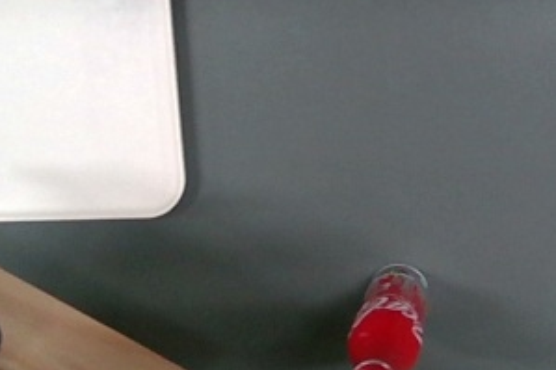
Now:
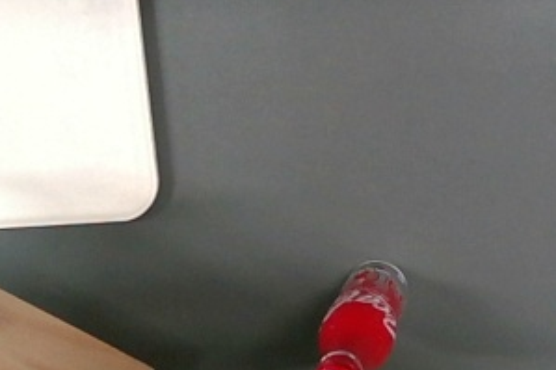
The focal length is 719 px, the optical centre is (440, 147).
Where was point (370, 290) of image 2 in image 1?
[398, 297]
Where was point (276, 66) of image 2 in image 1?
[306, 69]
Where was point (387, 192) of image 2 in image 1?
[413, 198]
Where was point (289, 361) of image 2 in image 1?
[311, 363]
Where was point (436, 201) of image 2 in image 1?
[461, 208]
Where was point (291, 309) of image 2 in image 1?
[313, 310]
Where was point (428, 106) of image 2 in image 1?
[457, 115]
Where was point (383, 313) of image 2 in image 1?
[412, 320]
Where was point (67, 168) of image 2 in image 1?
[93, 163]
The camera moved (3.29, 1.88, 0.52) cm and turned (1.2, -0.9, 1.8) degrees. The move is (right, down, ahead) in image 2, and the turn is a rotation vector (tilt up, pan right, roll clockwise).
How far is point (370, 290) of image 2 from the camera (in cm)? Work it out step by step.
Match in image 1: (398, 297)
Lens distortion: small
Corrected for the turn = (398, 297) rotated by (-1.2, 0.9, -1.8) degrees = (414, 314)
Shift in x = 414 − 370 = 44 px
Pixels from centre = 414 − 440 = -26 px
Depth = (focal length × move right − pixels from centre × move ahead) ÷ shift = (719 × 3.29 − (-26) × 0.52) ÷ 44 = (2365.51 − (-13.52)) ÷ 44 = 2379.03 ÷ 44 = 54.1 cm
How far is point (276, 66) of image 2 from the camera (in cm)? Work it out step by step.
Match in image 1: (306, 69)
Lens distortion: small
Corrected for the turn = (306, 69) rotated by (-1.2, 0.9, -1.8) degrees = (316, 88)
Shift in x = 316 − 276 = 40 px
Pixels from centre = 316 − 440 = -124 px
Depth = (focal length × move right − pixels from centre × move ahead) ÷ shift = (719 × 3.29 − (-124) × 0.52) ÷ 40 = (2365.51 − (-64.48)) ÷ 40 = 2429.99 ÷ 40 = 60.7 cm
